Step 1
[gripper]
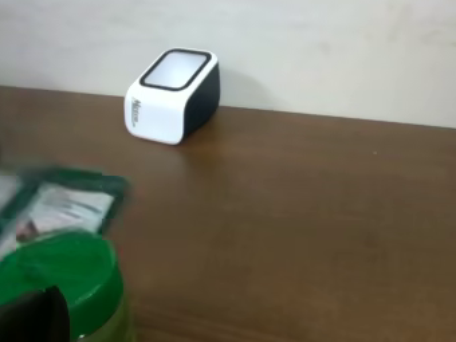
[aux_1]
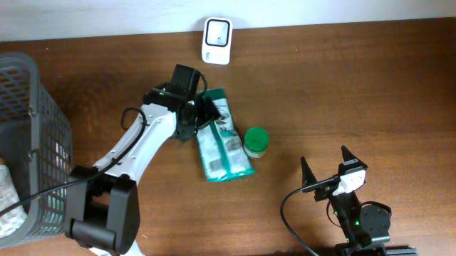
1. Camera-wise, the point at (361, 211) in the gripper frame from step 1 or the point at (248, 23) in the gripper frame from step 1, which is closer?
point at (361, 211) in the gripper frame from step 1
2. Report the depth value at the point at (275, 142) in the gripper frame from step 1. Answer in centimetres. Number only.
55.0
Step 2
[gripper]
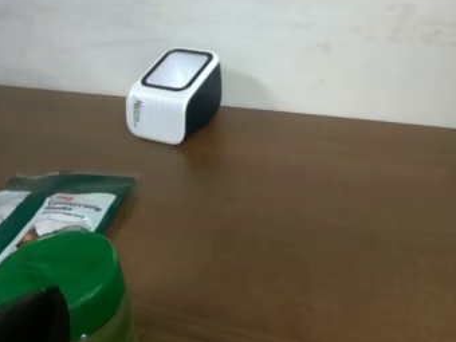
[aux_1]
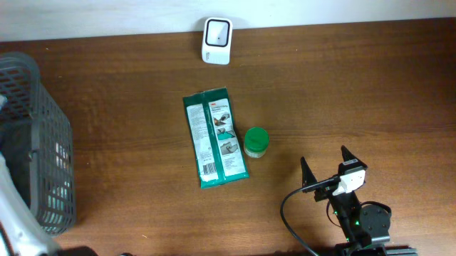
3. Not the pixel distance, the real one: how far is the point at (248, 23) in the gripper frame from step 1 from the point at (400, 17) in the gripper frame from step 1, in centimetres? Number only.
20.0
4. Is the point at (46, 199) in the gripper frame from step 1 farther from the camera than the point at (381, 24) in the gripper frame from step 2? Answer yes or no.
No.
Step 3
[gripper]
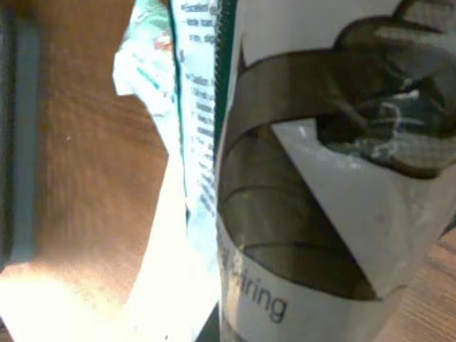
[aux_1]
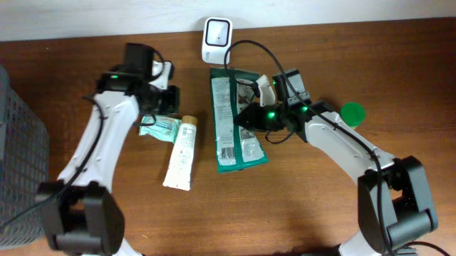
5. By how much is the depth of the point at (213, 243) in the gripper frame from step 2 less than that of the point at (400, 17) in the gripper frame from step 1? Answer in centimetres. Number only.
13.6
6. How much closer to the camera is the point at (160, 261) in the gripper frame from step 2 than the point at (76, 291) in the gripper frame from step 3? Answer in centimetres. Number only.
12.1
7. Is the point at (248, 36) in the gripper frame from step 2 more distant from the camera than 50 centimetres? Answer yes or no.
Yes.
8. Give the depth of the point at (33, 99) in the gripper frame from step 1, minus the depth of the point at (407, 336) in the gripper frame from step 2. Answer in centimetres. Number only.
42.1
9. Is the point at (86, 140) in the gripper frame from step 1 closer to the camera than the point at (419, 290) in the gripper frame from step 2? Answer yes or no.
No.
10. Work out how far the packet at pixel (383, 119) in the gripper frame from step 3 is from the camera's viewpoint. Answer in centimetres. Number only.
5.2
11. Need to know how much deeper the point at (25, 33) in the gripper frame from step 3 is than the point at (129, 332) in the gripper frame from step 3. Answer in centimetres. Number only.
16.2
